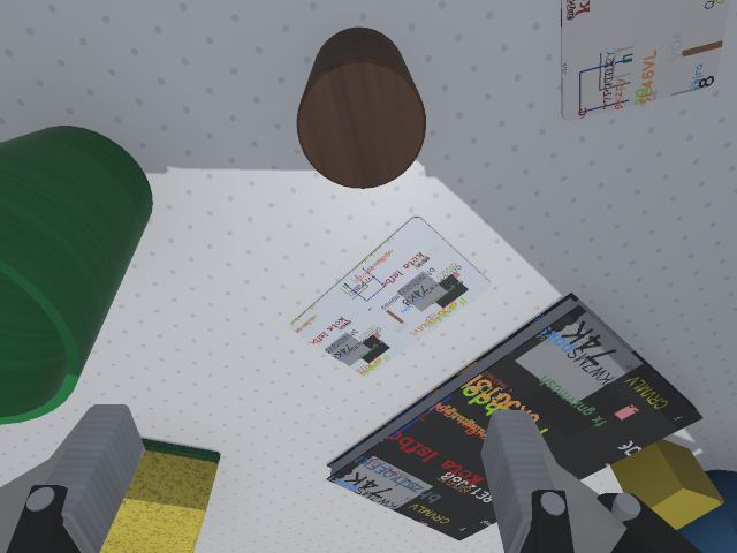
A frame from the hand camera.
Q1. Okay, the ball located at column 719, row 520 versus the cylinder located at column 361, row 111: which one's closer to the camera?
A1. the cylinder

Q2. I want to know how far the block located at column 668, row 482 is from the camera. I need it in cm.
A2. 26.8 centimeters

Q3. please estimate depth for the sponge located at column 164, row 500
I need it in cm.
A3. 25.3 centimeters

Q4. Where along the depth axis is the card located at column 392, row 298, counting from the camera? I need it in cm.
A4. 22.0 centimeters

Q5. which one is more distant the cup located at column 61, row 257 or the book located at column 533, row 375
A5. the book

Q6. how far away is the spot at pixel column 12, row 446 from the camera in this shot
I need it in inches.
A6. 11.0 inches

